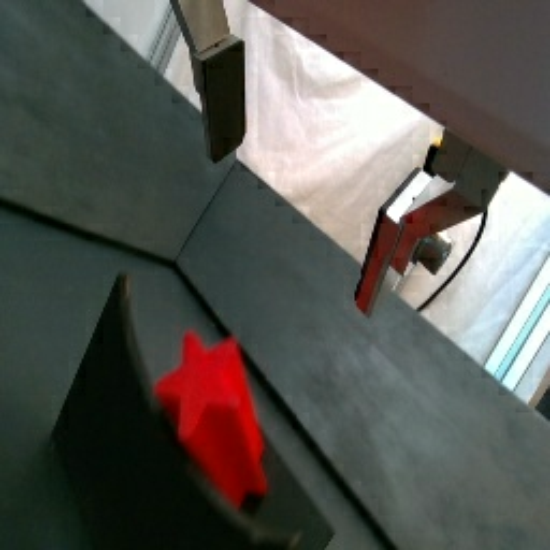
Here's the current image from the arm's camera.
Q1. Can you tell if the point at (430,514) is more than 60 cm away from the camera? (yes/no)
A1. No

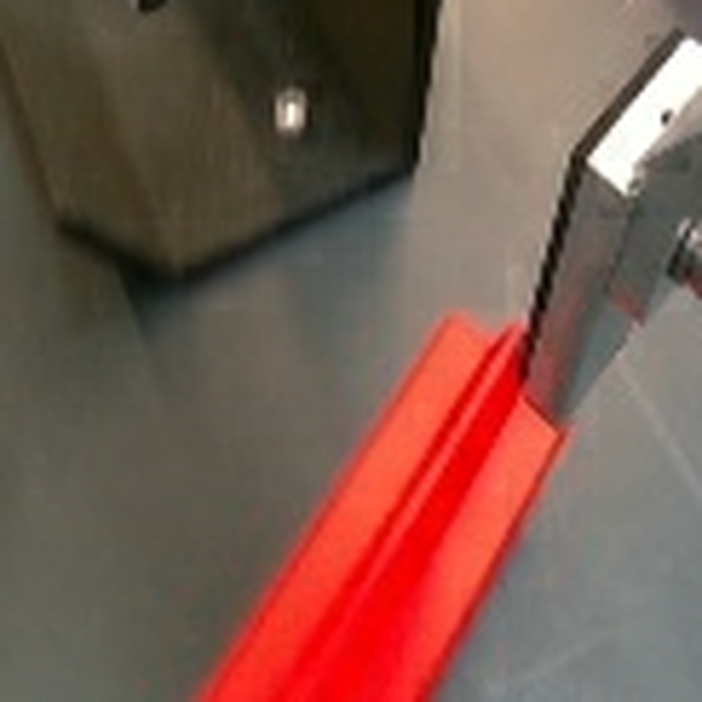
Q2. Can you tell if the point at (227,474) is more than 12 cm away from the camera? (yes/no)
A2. Yes

